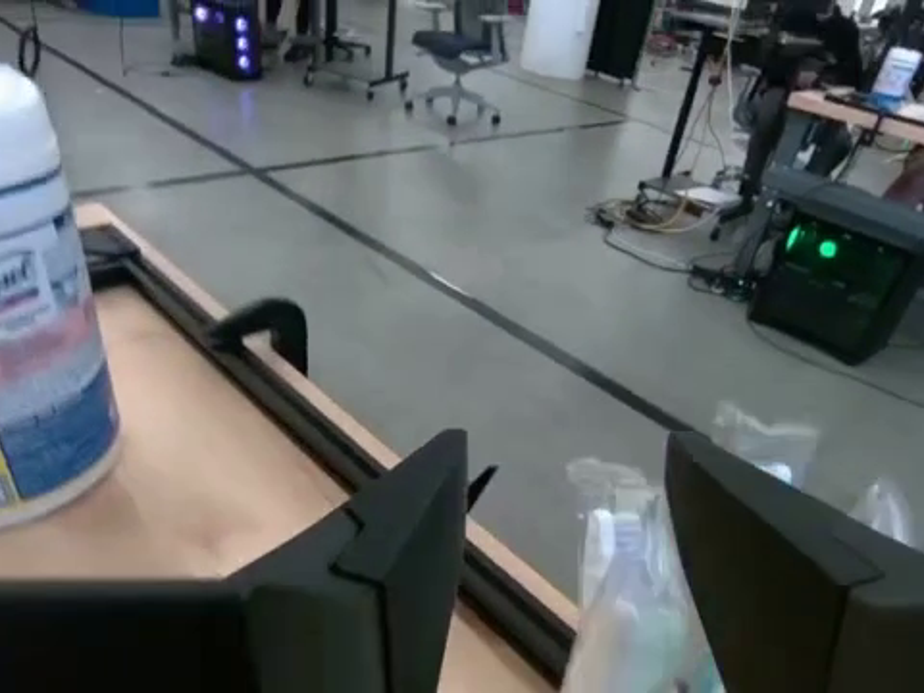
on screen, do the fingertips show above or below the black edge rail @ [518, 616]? above
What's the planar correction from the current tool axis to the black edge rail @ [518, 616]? 0.006 m left, 0.181 m down
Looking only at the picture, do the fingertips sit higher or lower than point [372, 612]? higher
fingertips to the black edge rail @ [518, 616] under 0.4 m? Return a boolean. true
